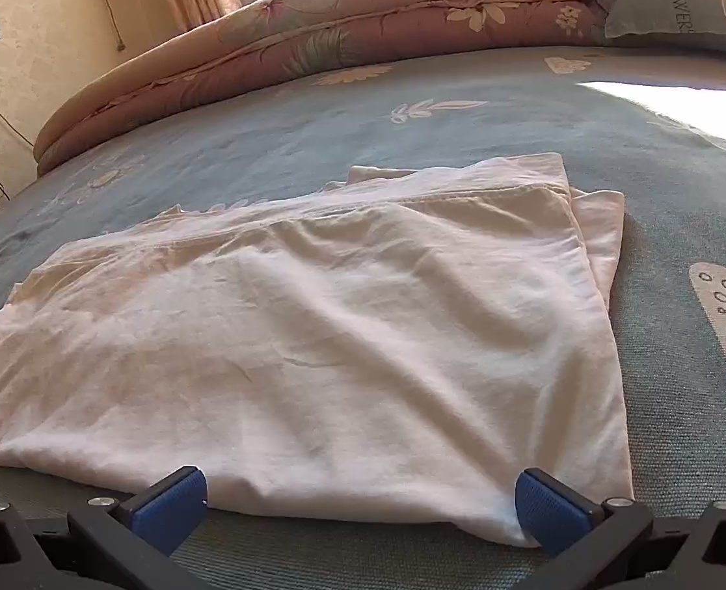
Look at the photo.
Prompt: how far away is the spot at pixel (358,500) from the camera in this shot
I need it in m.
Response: 0.140 metres

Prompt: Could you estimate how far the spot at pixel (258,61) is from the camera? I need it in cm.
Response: 90.9 centimetres

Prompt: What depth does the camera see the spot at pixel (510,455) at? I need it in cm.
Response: 14.2 centimetres

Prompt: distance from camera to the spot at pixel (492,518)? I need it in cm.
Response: 12.7 centimetres

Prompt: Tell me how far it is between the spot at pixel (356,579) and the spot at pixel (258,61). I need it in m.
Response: 0.991 metres

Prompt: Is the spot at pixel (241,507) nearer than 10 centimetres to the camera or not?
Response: No

